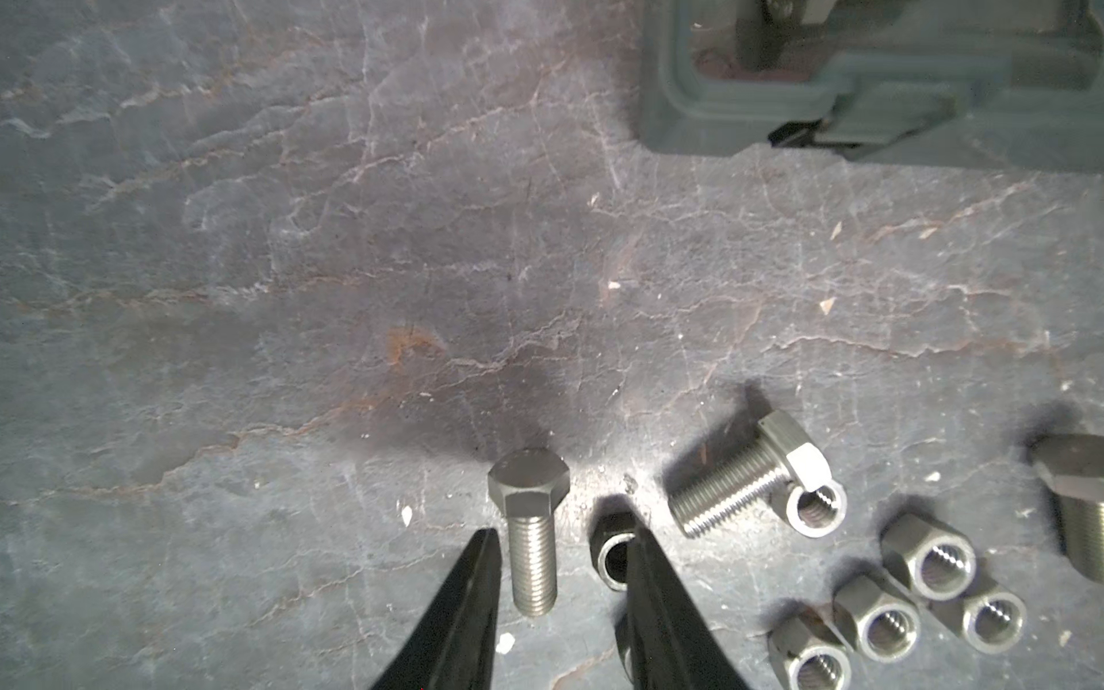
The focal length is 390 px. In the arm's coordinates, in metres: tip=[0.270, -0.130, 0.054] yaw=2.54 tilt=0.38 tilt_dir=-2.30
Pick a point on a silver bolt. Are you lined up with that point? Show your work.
Silver bolt: pixel (526, 492)
Where the gripper would land: (552, 516)
Offset right in the picture ~ -0.007 m
Offset up in the picture ~ 0.005 m
Picture right, in the arm's axes = (cos(yaw), sin(yaw)) = (cos(2.54), sin(2.54)) = (-0.824, 0.566)
Picture up, in the arm's axes = (-sin(yaw), cos(yaw)) = (-0.566, -0.824)
Move = offset right * picture right + offset up * picture up = -0.007 * (-0.824, 0.566) + 0.005 * (-0.566, -0.824) = (0.003, -0.008) m
Goal = tip + move = (0.270, -0.130) + (0.003, -0.008) = (0.273, -0.138) m
Length of the move = sqrt(0.003**2 + (-0.008)**2) = 0.009 m
Lined up (within 0.02 m)? 0.009 < 0.02, so yes
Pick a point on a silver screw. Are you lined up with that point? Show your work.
Silver screw: pixel (784, 456)
Where the gripper would land: (552, 516)
Offset right in the picture ~ 0.073 m
Offset up in the picture ~ 0.012 m
Picture right, in the arm's axes = (cos(yaw), sin(yaw)) = (cos(2.54), sin(2.54)) = (-0.824, 0.566)
Picture up, in the arm's axes = (-sin(yaw), cos(yaw)) = (-0.566, -0.824)
Move = offset right * picture right + offset up * picture up = 0.073 * (-0.824, 0.566) + 0.012 * (-0.566, -0.824) = (-0.067, 0.031) m
Goal = tip + move = (0.270, -0.130) + (-0.067, 0.031) = (0.203, -0.099) m
Length of the move = sqrt((-0.067)**2 + 0.031**2) = 0.074 m
Lined up (within 0.02 m)? 0.074 >= 0.02, so no
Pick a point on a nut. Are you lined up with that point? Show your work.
Nut: pixel (929, 556)
Where the gripper would land: (552, 516)
Offset right in the picture ~ 0.141 m
Offset up in the picture ~ -0.032 m
Picture right, in the arm's axes = (cos(yaw), sin(yaw)) = (cos(2.54), sin(2.54)) = (-0.824, 0.566)
Picture up, in the arm's axes = (-sin(yaw), cos(yaw)) = (-0.566, -0.824)
Move = offset right * picture right + offset up * picture up = 0.141 * (-0.824, 0.566) + (-0.032) * (-0.566, -0.824) = (-0.098, 0.106) m
Goal = tip + move = (0.270, -0.130) + (-0.098, 0.106) = (0.172, -0.024) m
Length of the move = sqrt((-0.098)**2 + 0.106**2) = 0.144 m
Lined up (within 0.02 m)? 0.144 >= 0.02, so no
